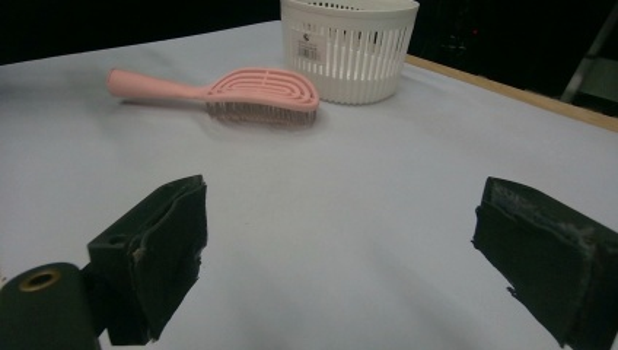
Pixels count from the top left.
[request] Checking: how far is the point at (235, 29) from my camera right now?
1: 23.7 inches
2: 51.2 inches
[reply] 1
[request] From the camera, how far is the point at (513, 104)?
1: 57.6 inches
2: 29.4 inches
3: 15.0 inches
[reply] 3
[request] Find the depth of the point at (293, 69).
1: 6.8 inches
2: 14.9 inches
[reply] 2
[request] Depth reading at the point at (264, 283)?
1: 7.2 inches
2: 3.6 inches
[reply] 1
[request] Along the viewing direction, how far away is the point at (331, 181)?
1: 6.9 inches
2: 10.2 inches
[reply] 2
